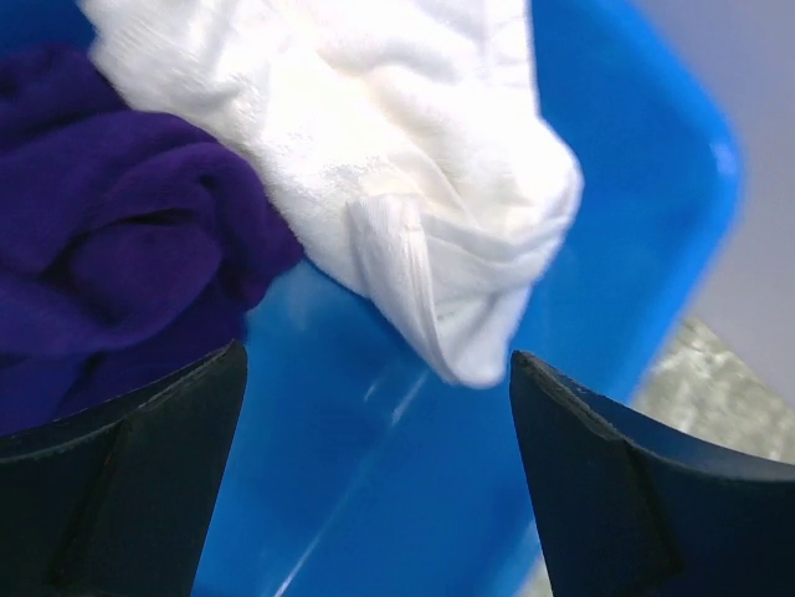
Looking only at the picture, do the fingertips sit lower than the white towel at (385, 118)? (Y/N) Y
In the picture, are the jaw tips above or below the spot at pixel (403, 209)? below
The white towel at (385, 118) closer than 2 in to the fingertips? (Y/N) N
